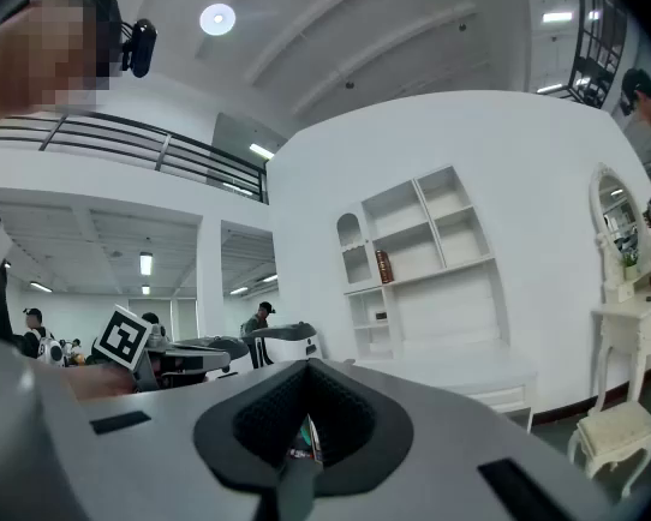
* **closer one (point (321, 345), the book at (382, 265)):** The book at (382, 265)
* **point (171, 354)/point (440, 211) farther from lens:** Point (440, 211)
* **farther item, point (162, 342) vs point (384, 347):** Point (384, 347)
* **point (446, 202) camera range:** 121 centimetres
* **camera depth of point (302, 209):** 216 centimetres
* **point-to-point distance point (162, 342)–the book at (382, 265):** 118 centimetres
